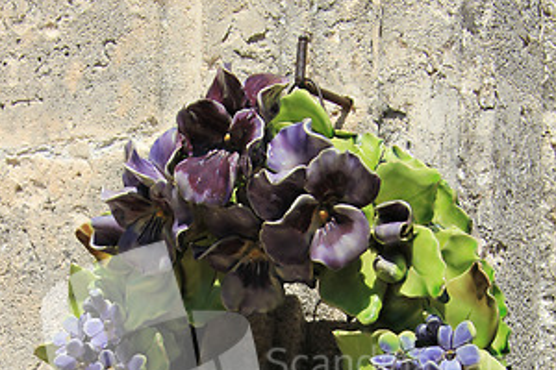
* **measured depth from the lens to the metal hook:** 89 cm
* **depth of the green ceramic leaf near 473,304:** 81 cm
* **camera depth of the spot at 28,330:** 102 cm
